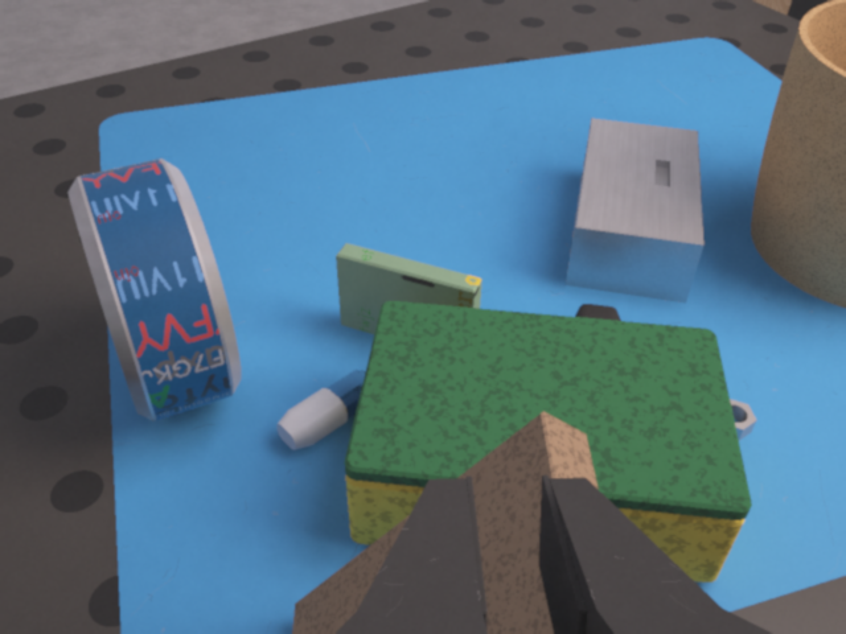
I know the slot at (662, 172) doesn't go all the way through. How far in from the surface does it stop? approximately 0.4 cm
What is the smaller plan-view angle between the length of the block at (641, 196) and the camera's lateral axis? approximately 77 deg
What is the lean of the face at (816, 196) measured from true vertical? approximately 4 deg
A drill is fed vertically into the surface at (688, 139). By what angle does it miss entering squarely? approximately 0 deg
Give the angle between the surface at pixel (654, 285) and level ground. approximately 90 deg
